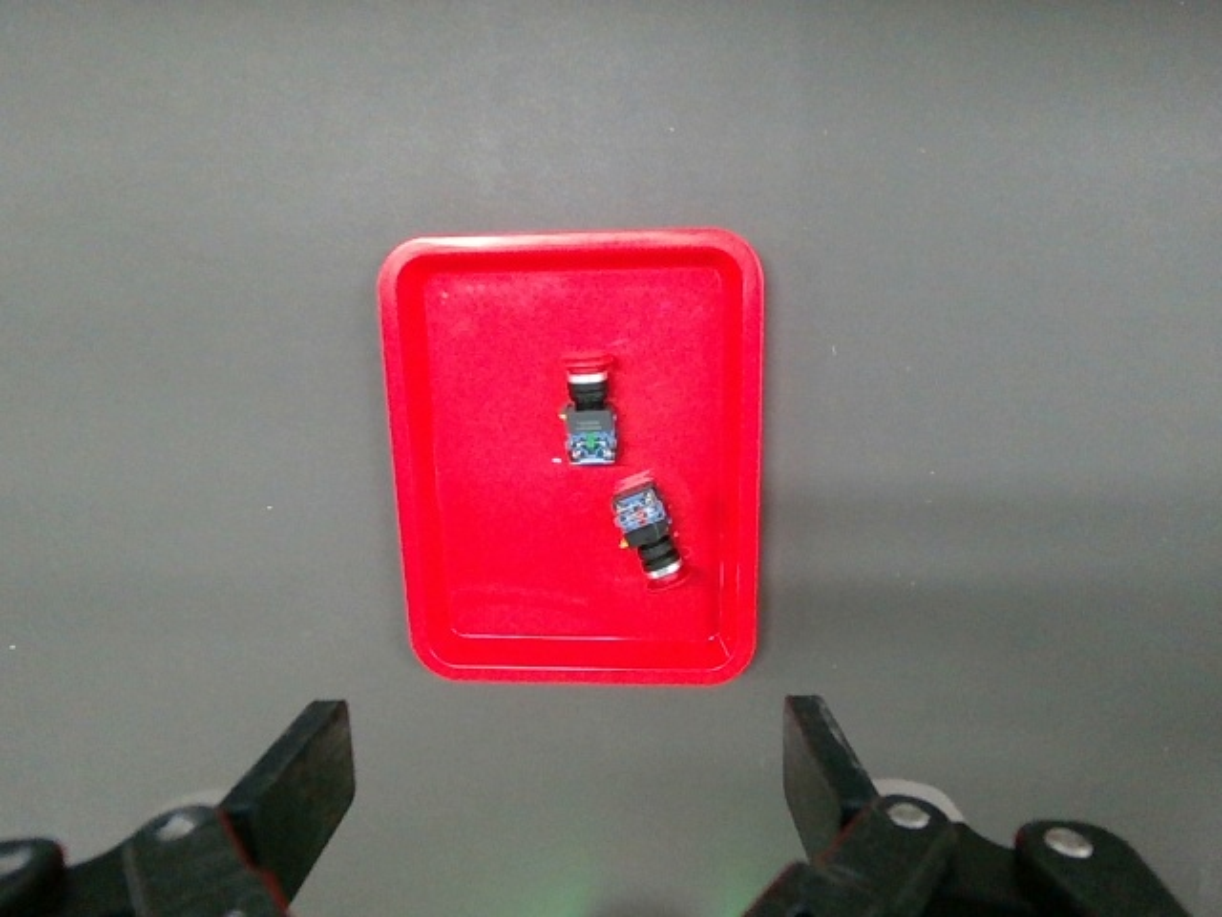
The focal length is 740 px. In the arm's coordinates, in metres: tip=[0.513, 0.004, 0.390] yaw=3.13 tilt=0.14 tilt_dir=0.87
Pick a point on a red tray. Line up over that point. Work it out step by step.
Red tray: pixel (478, 480)
Where the gripper would land: (649, 446)
Offset right in the picture: about -0.132 m
Offset up in the picture: about -0.025 m
Picture right, in the arm's axes = (cos(yaw), sin(yaw)) = (cos(3.13), sin(3.13)) = (-1.000, 0.012)
Picture up, in the arm's axes = (-sin(yaw), cos(yaw)) = (-0.012, -1.000)
Move = offset right * picture right + offset up * picture up = -0.132 * (-1.000, 0.012) + (-0.025) * (-0.012, -1.000) = (0.132, 0.023) m
Goal = tip + move = (0.513, 0.004) + (0.132, 0.023) = (0.645, 0.027) m
Length of the move = sqrt(0.132^2 + 0.023^2) = 0.134 m
Already lined up (within 0.02 m)? 0.134 >= 0.02, so no
